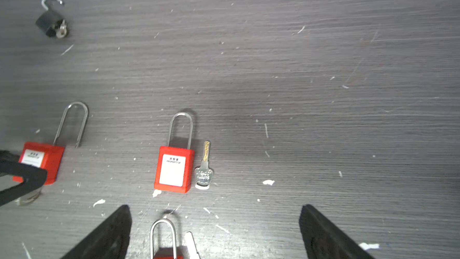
Operator: Is 110 mm more than the distance from the fingertips to the red padlock located at column 42, row 155? Write 1 for yes and 0 for no.
Robot: 0
Operator: pointing at the key located at column 191, row 246: required horizontal and vertical move
Robot: 29 mm left and 132 mm down should do it.
Operator: How far must I translate sideways so my jaws align with the white label located at column 174, row 162?
Robot: Close to 48 mm left.
Operator: Tell me whether the jaws would still fall short of the key located at column 191, row 246 once pushed 30 mm along their axis. Write 1 for yes and 0 for no.
Robot: 1
Operator: How far forward until the jaws are level with the white label located at column 174, row 162?
Robot: Approximately 94 mm.
